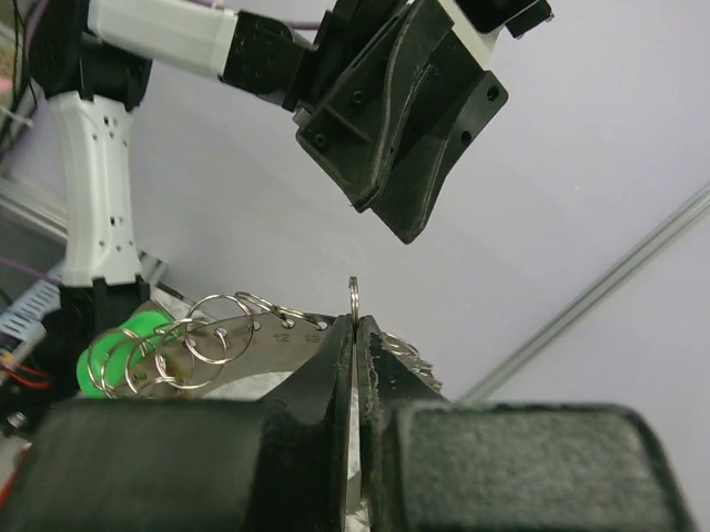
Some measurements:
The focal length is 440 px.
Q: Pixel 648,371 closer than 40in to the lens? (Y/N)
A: Y
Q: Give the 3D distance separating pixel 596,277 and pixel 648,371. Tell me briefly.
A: Close to 8.5in.
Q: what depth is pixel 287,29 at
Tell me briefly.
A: Pixel 287,29 sits about 13.1in away.
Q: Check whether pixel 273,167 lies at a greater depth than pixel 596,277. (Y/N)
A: N
